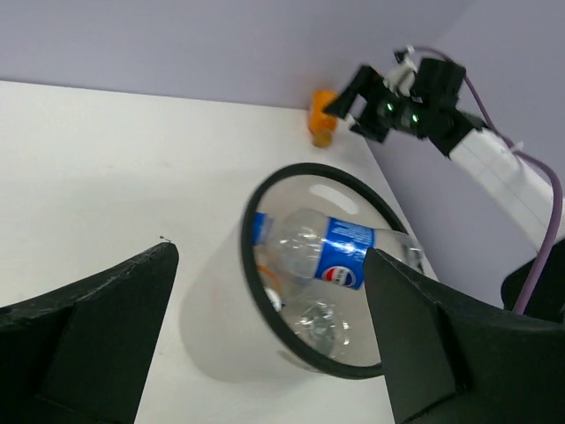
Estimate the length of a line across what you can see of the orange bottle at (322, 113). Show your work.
Real span ~ 12.8 cm
Endpoints: (322, 90), (322, 147)
Span in the image = 147 - 90 = 57 px
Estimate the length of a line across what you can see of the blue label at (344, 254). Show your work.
Real span ~ 5.2 cm
Endpoints: (336, 283), (354, 224)
Span in the image = sqrt((354 - 336)**2 + (283 - 224)**2) = 62 px
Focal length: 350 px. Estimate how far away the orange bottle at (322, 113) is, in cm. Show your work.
Depth = focal length * real span / span in the image = 350 * 12.8 / 57 = 78.6 cm
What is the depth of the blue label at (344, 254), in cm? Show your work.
Depth = focal length * real span / span in the image = 350 * 5.2 / 62 = 29.4 cm
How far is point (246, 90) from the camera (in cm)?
67.8
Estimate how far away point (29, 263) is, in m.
0.39
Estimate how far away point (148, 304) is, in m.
0.12
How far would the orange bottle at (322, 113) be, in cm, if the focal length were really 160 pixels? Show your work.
Depth = focal length * real span / span in the image = 160 * 12.8 / 57 = 35.9 cm
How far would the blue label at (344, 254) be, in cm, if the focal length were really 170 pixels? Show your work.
Depth = focal length * real span / span in the image = 170 * 5.2 / 62 = 14.3 cm
